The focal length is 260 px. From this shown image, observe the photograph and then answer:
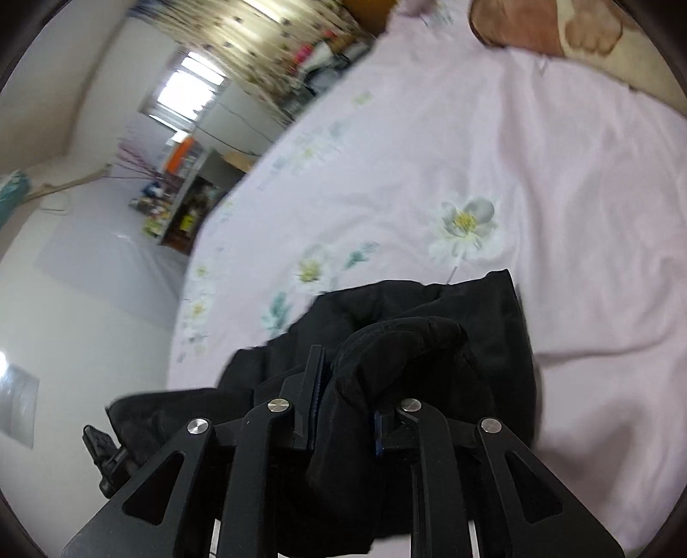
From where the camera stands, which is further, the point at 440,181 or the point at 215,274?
the point at 215,274

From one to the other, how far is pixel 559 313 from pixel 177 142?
2.07 m

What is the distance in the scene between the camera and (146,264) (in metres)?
1.49

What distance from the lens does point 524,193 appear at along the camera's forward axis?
21.9 centimetres

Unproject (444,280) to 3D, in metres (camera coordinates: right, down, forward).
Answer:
(0.109, -0.009, 0.264)

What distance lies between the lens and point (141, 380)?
111.6 centimetres

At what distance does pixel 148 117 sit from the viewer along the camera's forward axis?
48.70 inches

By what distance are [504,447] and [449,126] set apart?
0.43 m

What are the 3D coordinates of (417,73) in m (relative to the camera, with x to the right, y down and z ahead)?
(0.183, -0.512, 0.456)

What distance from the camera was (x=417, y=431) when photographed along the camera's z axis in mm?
68

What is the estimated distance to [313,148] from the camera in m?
0.66

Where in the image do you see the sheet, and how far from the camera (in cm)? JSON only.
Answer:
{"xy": [472, 150], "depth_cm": 28.8}

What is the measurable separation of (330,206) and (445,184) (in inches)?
8.97

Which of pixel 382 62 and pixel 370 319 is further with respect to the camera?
pixel 382 62

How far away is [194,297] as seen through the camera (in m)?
0.81

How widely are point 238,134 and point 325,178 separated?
1.58 metres

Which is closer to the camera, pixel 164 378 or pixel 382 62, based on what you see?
pixel 382 62

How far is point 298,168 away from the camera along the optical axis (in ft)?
2.19
